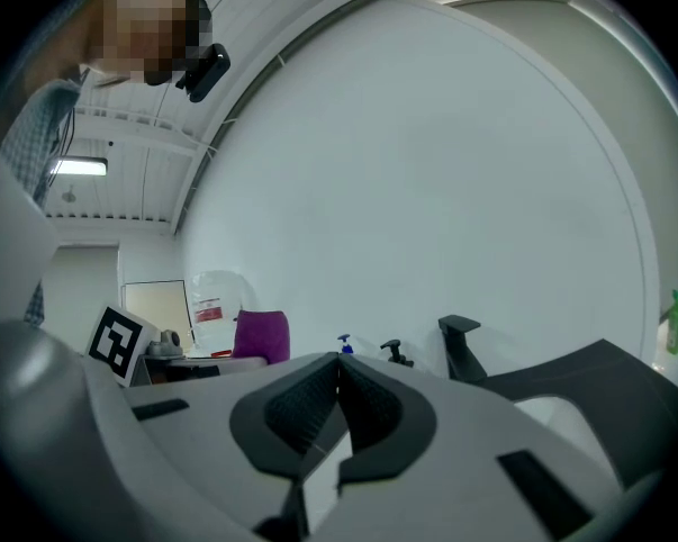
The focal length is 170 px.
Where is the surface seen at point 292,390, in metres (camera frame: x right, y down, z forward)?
(-0.020, 0.052, 0.064)

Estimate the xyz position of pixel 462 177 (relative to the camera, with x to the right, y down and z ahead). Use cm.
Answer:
(29.6, -22.3, 32.3)

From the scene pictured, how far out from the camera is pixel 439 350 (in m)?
0.366

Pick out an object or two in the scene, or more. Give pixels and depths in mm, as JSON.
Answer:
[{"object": "black soap dispenser", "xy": [396, 352], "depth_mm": 395}, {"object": "cloth", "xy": [261, 336], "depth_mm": 176}, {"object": "black faucet", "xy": [460, 345], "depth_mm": 280}]

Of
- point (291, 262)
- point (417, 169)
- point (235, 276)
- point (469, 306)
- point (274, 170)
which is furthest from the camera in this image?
point (235, 276)

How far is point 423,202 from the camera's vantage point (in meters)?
0.381

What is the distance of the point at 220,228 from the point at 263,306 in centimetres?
76.4

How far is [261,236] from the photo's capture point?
76.0 cm

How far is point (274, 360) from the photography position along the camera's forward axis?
0.577ft

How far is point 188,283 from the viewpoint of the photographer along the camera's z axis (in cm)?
187.6

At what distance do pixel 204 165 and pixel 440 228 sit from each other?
8.162 feet

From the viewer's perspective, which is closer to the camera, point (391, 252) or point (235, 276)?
point (391, 252)

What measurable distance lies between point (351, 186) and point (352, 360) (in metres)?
0.507

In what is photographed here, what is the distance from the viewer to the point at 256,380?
6.7 centimetres

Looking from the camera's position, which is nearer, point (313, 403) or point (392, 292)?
point (313, 403)

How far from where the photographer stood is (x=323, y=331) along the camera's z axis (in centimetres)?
56.4

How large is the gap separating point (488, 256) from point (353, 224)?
1.174ft

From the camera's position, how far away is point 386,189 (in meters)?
0.432
